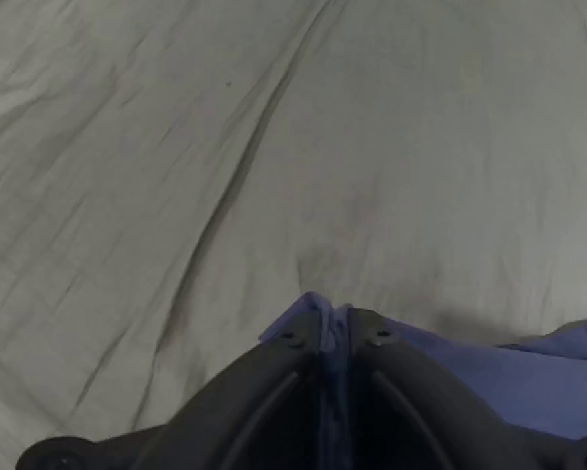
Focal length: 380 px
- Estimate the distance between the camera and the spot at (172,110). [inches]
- About 9.1in.
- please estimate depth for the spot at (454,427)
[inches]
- About 2.5in.
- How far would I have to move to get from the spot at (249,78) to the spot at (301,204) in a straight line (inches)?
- About 4.0in.
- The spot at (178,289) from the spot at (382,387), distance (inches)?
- About 5.3in.
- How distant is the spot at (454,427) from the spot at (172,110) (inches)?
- About 9.1in.
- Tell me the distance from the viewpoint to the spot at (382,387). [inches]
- About 3.2in.
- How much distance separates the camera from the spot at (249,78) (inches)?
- About 9.6in.
